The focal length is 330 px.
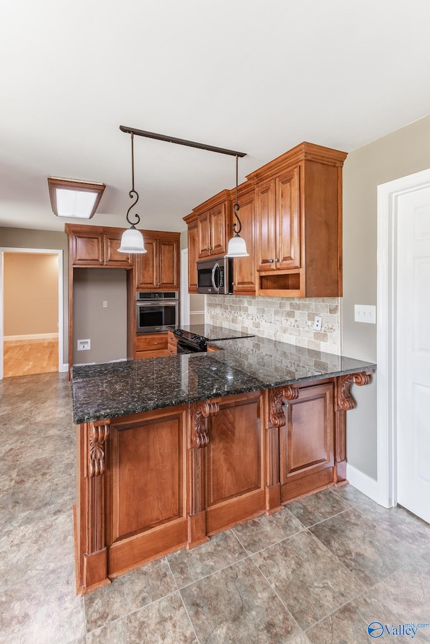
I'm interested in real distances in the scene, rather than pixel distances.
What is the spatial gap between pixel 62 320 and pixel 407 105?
5.42 m

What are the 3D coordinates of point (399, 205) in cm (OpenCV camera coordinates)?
(117, -74, 207)

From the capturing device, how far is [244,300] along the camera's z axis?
377 cm

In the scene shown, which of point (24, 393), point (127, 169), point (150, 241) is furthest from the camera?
point (150, 241)

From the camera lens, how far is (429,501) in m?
2.01

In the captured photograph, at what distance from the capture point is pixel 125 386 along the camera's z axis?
5.70 feet

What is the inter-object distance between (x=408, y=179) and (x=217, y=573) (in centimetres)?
242

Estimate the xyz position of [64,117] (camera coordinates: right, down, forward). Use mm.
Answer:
(-862, -1176, 1873)

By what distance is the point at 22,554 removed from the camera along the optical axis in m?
1.80

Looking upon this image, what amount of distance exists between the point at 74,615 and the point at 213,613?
0.61 meters

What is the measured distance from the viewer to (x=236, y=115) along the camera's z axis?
1.86 meters

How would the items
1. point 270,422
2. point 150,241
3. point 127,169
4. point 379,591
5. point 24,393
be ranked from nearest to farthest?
point 379,591 → point 270,422 → point 127,169 → point 24,393 → point 150,241

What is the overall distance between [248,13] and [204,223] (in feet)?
8.51

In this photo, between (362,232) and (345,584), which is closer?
(345,584)

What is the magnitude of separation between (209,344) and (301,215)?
1.48m

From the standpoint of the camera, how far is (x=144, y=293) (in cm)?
534

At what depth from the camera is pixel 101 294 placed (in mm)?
5848

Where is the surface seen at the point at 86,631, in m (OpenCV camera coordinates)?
(-0.54, 1.30, 1.37)

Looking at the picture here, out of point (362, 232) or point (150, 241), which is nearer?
point (362, 232)

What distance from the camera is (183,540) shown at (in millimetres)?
1839

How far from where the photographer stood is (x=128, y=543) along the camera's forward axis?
1.68 m

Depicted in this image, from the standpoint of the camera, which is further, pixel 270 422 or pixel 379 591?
pixel 270 422

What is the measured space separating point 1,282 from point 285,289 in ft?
15.1
